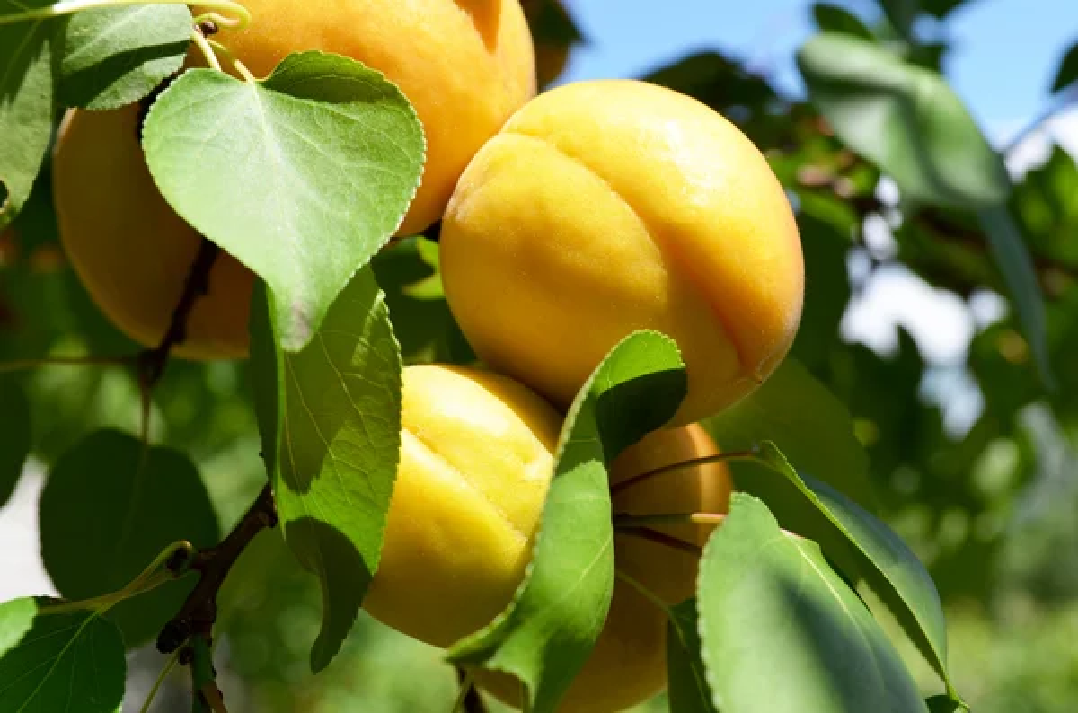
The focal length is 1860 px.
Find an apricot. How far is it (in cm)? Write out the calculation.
Location: (622, 243)
Edges: (450, 207), (802, 279)
Span in pixels = √((802 − 450)² + (279 − 207)²) = 359 px
Real span ≈ 4.8 cm
Depth = focal length × real span / span in pixels = 1860 × 4.8 / 359 = 24.9 cm
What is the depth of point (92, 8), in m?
0.25
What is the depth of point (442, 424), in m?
0.24
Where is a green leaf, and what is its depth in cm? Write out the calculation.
Location: (331, 444)
Edges: (327, 663), (349, 282)
Span in pixels = √((349 − 327)² + (663 − 282)²) = 382 px
Real span ≈ 4.9 cm
Depth = focal length × real span / span in pixels = 1860 × 4.9 / 382 = 23.9 cm
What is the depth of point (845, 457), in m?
0.31
